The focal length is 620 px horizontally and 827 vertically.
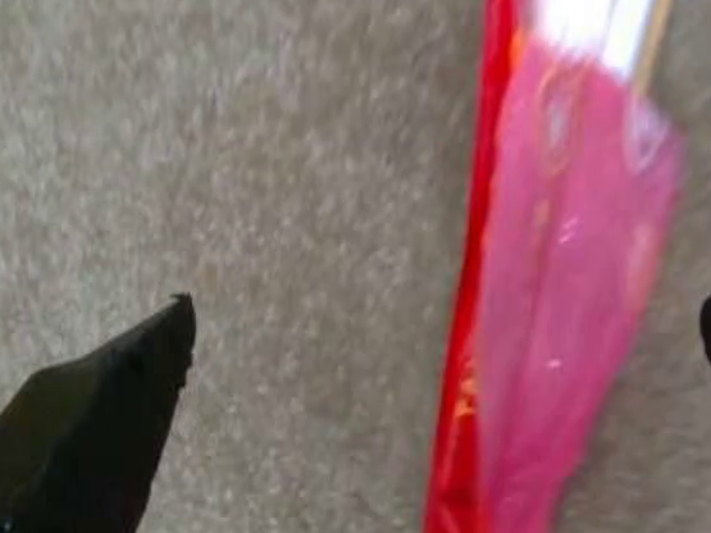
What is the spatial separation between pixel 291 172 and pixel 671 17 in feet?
0.413

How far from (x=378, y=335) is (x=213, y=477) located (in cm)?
8.6

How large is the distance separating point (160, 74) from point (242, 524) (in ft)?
0.446

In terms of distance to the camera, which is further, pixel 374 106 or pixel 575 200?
pixel 374 106

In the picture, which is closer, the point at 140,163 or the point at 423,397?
the point at 423,397

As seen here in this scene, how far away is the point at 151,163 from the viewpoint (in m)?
0.259

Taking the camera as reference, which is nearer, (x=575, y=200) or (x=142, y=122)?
(x=575, y=200)

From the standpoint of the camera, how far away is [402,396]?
0.667 feet

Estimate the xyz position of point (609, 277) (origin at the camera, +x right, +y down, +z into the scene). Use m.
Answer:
(0.067, 0.002, 0.159)

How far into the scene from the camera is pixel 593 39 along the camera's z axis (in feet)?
0.527

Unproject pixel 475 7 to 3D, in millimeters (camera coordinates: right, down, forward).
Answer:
(36, -58, 189)

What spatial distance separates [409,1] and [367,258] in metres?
0.063

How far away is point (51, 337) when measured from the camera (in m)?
0.294

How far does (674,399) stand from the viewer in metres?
0.161

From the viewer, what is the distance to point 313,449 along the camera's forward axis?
0.726ft

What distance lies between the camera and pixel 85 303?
28.1cm

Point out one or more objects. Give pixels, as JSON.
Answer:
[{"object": "red packet", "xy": [542, 285]}]

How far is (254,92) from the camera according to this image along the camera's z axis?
0.763 ft
